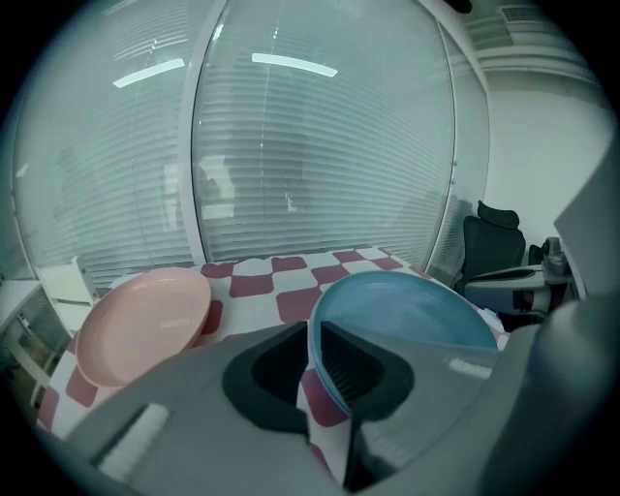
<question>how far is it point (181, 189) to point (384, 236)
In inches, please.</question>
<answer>25.3 in</answer>
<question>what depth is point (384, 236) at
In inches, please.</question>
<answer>21.4 in</answer>
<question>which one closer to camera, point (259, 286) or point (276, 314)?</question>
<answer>point (276, 314)</answer>
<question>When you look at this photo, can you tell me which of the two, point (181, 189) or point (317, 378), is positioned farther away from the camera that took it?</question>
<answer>point (181, 189)</answer>
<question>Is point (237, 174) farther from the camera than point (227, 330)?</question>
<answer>yes</answer>
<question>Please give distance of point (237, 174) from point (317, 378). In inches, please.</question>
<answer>15.3 in</answer>
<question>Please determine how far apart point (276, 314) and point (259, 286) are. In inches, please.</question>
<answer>3.0 in</answer>
